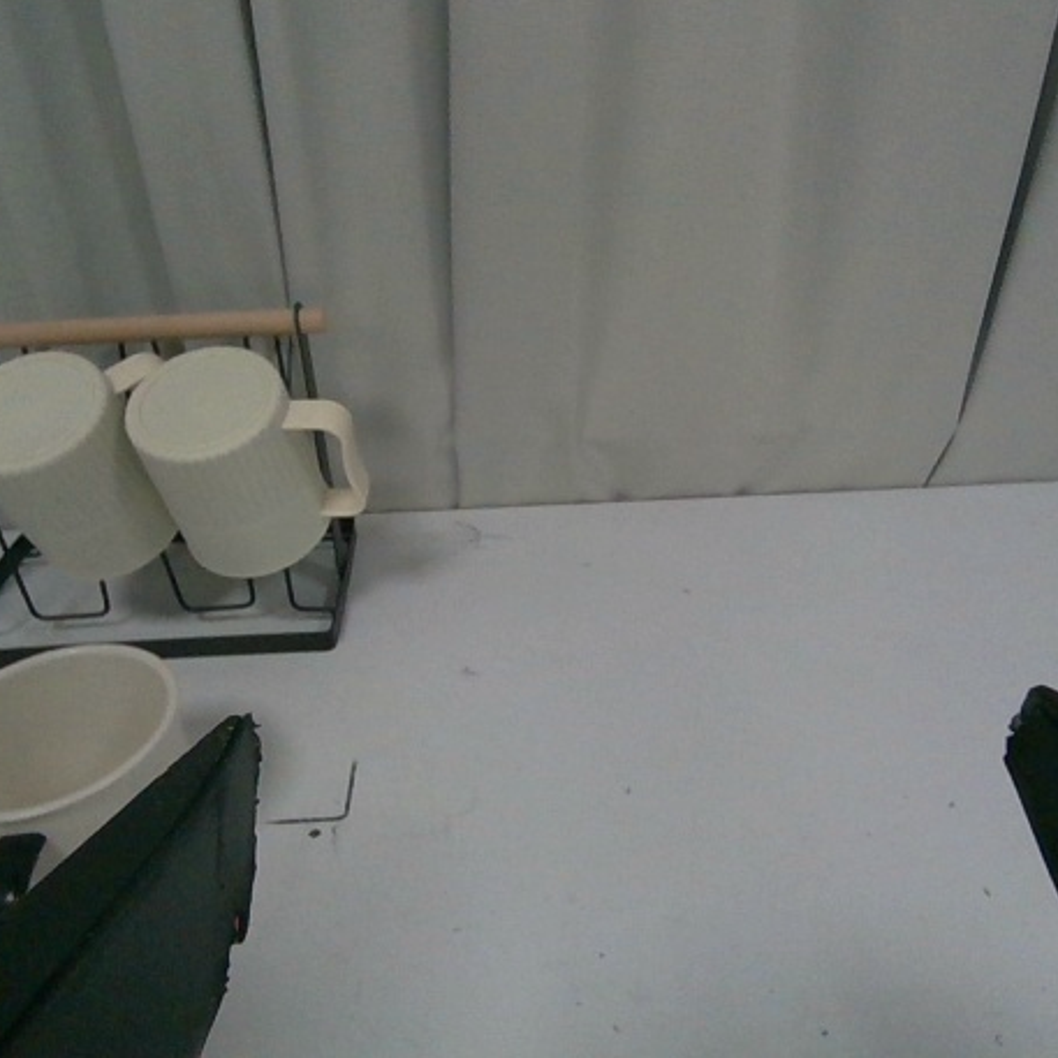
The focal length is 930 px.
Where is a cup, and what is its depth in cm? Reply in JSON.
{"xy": [221, 434], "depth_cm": 41.9}
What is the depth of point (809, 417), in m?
0.603
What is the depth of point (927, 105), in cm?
48.4
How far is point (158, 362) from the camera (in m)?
0.455
